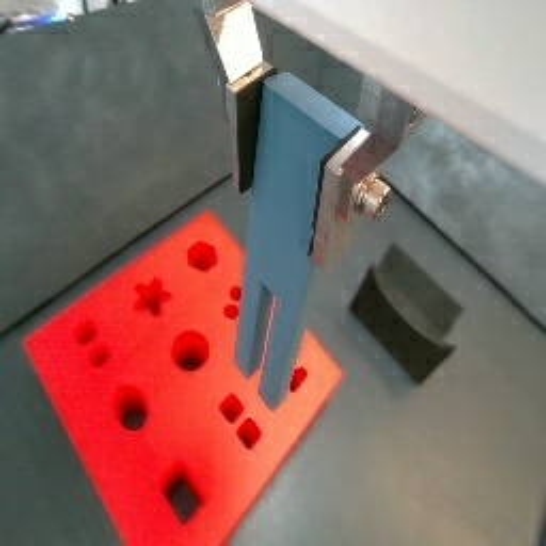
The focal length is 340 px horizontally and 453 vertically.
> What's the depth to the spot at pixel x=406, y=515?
35.0cm
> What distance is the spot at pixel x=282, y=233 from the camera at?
14.7cm
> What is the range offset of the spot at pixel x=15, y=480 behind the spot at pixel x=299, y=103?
18.3cm
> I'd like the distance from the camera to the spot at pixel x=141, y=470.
28.2cm
